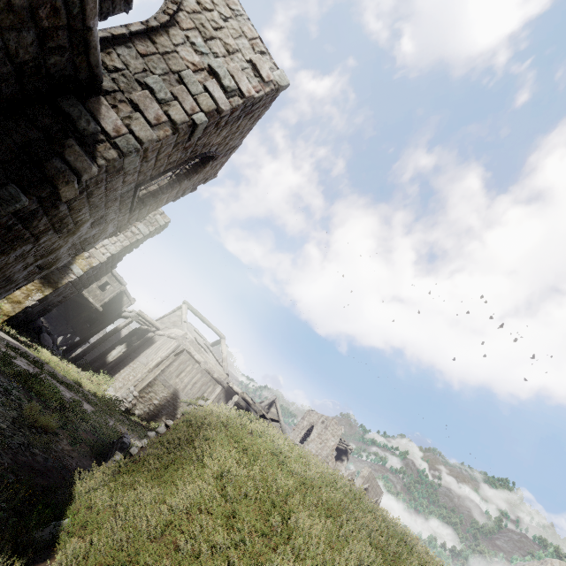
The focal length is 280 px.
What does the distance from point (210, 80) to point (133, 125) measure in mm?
2199

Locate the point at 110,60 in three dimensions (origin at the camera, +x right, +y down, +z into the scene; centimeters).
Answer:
(-332, -427, 543)

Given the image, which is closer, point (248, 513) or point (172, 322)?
point (248, 513)

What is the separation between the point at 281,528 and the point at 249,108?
8.71m

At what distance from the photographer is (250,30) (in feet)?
23.9

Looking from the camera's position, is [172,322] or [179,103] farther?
[172,322]

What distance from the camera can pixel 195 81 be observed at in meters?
6.27

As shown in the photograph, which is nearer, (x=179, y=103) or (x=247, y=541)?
(x=247, y=541)

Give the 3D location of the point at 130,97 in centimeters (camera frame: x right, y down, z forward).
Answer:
(-297, -361, 552)

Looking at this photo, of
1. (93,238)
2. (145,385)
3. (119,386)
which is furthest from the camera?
(119,386)

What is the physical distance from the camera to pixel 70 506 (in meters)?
4.18

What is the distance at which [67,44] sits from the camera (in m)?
4.20

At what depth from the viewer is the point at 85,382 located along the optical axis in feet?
48.8

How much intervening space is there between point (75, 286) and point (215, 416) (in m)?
15.7

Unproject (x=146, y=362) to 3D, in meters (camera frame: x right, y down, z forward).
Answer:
(-8.91, 5.16, 18.45)

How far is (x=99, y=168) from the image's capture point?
17.1 feet

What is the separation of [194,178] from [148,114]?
4938 millimetres

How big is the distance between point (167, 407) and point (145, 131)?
57.7 ft

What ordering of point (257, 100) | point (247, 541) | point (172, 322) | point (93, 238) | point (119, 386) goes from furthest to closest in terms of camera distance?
point (172, 322)
point (119, 386)
point (93, 238)
point (257, 100)
point (247, 541)

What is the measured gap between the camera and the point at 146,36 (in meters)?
5.85

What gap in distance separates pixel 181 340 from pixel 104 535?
1652 cm

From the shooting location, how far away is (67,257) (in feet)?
29.9

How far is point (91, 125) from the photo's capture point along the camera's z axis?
5.10 m
